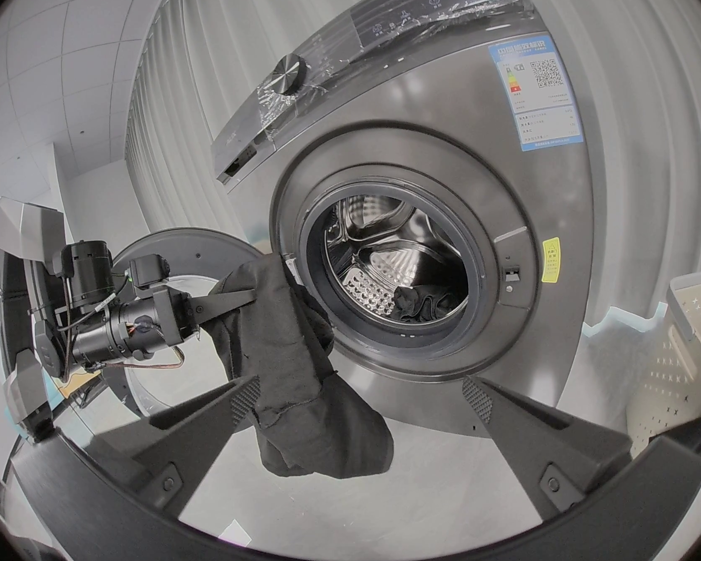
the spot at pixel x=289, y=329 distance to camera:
22.8 cm
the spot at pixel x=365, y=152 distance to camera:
24.6 cm
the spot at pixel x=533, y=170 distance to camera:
15.5 cm
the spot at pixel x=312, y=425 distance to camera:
20.9 cm
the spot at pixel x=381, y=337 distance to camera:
43.9 cm
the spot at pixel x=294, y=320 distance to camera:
23.1 cm
